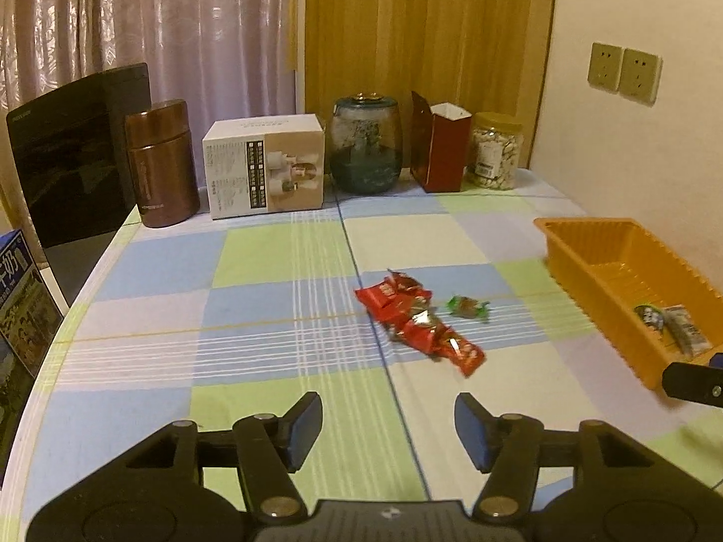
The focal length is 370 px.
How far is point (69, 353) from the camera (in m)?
0.300
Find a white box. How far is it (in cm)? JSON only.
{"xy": [265, 165], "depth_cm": 50.3}
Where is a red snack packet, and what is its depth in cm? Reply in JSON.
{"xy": [467, 356], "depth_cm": 32.8}
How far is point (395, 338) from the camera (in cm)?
36.0
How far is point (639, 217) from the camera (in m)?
0.511
